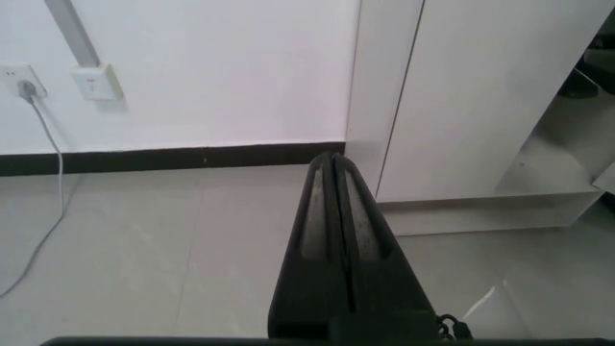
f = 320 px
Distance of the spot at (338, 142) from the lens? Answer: Depth: 71.9 cm.
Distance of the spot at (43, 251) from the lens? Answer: Depth: 58.6 cm.
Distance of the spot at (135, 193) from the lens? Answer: Depth: 67.7 cm.
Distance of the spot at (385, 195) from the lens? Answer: Depth: 51.9 cm.
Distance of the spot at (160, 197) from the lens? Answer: Depth: 67.2 cm.
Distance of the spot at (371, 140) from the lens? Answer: Depth: 50.8 cm.
